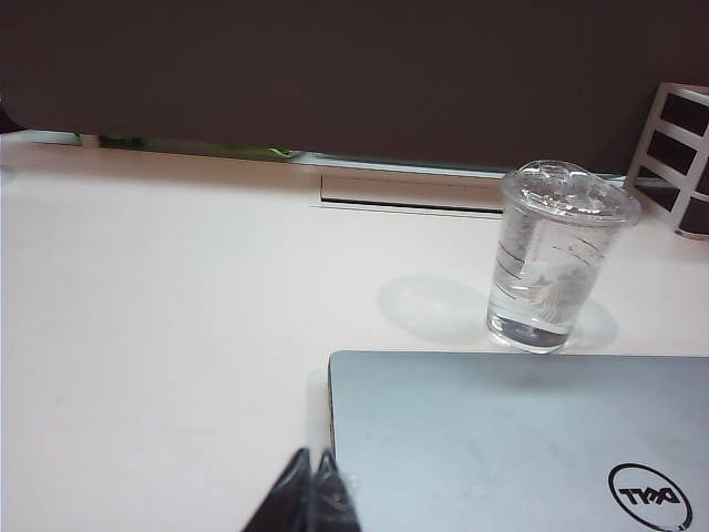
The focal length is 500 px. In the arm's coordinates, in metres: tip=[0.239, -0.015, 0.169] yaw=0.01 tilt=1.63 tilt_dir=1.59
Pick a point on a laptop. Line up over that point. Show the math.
Laptop: pixel (510, 443)
Spot straight below the gripper: below the image
Offset right in the image ≈ 0.098 m
Offset up in the image ≈ 0.139 m
Image right, in the arm's axes = (cos(yaw), sin(yaw)) = (cos(0.01), sin(0.01)) = (1.000, 0.010)
Image up, in the arm's axes = (-sin(yaw), cos(yaw)) = (-0.010, 1.000)
Move = offset right * image right + offset up * image up = 0.098 * (1.000, 0.010) + 0.139 * (-0.010, 1.000) = (0.097, 0.140) m
New position = tip + move = (0.239, -0.015) + (0.097, 0.140) = (0.336, 0.125) m
Length of the move = sqrt(0.097^2 + 0.140^2) = 0.170 m
Lined up already (within 0.02 m)? 0.170 >= 0.02, so no
